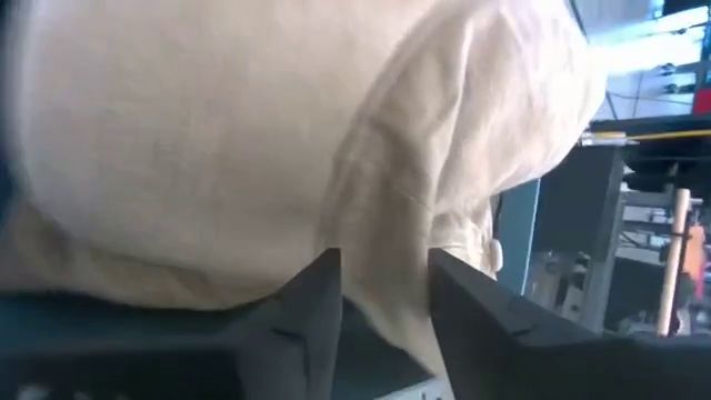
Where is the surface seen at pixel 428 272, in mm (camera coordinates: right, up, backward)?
(21, -20, -101)

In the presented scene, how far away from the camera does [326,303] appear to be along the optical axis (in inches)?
2.95

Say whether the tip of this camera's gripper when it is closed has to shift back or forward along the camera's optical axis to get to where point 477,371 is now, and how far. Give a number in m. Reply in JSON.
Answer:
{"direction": "back", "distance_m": 0.036}

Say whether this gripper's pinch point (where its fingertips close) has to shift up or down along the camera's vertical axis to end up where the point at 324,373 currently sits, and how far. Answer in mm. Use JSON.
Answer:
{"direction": "down", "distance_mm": 19}

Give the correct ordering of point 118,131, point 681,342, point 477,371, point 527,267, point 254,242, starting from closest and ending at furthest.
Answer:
point 681,342, point 477,371, point 118,131, point 254,242, point 527,267

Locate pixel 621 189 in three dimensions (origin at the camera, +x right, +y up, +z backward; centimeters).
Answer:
(150.2, 7.1, -200.2)

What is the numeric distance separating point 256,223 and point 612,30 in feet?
14.126

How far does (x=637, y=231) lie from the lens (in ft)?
6.876

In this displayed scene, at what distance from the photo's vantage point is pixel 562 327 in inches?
2.47

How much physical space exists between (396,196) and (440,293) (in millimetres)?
30

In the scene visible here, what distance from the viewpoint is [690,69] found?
4.099m

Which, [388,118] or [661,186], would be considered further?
[661,186]

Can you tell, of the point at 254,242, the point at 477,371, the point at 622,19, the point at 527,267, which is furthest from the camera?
the point at 622,19

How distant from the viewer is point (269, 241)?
0.401ft

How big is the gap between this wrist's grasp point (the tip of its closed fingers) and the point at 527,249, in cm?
17.0

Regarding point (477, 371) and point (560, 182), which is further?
point (560, 182)

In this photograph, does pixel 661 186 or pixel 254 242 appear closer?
pixel 254 242

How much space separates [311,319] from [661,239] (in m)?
2.586

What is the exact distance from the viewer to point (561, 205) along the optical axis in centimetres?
202.9

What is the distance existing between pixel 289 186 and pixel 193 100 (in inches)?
1.52

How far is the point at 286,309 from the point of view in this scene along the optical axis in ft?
0.219

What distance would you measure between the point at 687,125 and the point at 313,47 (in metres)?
2.865

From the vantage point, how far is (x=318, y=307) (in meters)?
0.069

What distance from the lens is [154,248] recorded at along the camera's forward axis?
113 millimetres

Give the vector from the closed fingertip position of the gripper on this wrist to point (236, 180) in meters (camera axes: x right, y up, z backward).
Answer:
(-0.048, 0.025, -0.006)

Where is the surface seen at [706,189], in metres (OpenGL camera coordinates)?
(2.015, 0.073, -2.042)

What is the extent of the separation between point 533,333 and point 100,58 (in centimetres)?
12.2
